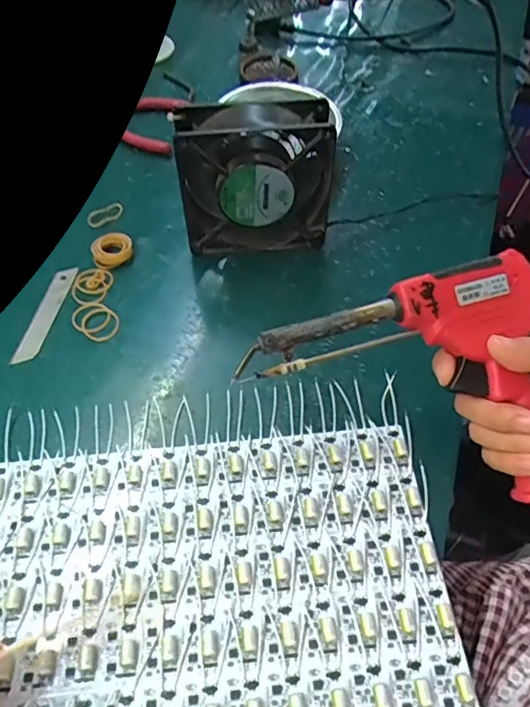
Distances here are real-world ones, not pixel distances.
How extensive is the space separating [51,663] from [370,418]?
0.249 meters

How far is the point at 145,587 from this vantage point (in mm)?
322

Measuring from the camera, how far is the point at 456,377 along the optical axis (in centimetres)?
33.1

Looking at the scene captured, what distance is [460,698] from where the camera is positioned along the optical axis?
0.946 feet

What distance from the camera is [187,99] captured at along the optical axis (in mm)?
616

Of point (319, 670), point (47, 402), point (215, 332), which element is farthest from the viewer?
point (215, 332)

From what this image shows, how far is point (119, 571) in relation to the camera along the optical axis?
327mm

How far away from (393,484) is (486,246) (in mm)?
267

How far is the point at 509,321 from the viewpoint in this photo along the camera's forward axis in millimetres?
323

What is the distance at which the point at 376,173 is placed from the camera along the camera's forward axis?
0.552m

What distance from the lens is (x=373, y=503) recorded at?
35.0cm

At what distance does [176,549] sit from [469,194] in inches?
16.48

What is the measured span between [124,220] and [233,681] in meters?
0.387

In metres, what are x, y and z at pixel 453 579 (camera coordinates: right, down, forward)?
(0.153, 0.184, 0.438)

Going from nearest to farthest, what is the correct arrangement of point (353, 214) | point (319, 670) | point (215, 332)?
point (319, 670), point (215, 332), point (353, 214)

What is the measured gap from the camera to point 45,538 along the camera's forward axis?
33.9 cm

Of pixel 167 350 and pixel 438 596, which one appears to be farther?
pixel 167 350

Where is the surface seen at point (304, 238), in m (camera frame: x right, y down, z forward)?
(0.035, -0.102, 0.475)

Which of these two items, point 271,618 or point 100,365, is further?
point 100,365

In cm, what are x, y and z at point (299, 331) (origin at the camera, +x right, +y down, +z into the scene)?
(2.1, -1.3, 32.3)

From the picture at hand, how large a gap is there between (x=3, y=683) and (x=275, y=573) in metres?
0.160

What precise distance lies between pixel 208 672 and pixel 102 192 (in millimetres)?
420

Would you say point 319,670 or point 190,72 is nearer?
point 319,670
